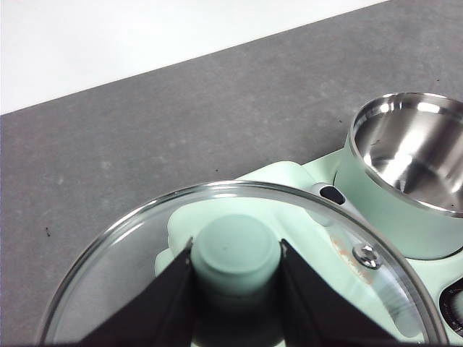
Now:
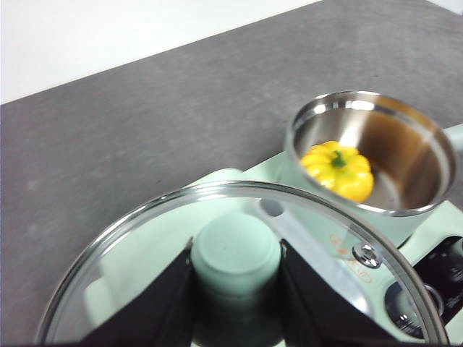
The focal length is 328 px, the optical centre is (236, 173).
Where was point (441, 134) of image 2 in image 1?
out of view
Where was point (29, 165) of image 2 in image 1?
[102, 147]
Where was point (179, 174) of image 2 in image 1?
[235, 165]
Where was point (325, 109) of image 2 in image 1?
[389, 108]
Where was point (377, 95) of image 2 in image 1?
[444, 98]
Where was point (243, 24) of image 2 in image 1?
[302, 24]
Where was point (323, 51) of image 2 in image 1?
[383, 53]
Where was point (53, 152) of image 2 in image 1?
[123, 137]
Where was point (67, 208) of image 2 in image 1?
[135, 188]
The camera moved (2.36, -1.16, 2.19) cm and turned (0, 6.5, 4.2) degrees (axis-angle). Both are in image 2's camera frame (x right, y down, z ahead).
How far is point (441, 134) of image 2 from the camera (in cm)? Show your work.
Match in image 1: out of view, so can't triangulate
Estimated depth ≈ 32.4 cm
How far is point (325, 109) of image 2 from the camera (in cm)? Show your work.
Match in image 1: (389, 108)
Lens distortion: small
Without the rotation = (389, 108) rotated by (0, -6.5, -4.2) degrees = (341, 102)
Shift in x = 341 - 325 = 16 px
Pixels from centre = 341 - 236 = 105 px
Depth = (focal length · move right - pixels from centre · move ahead) / shift = (328 · 2.36 - 105 · 2.19) / 16 = (774.08 - 229.95) / 16 = 544.13 / 16 = 34.0 cm
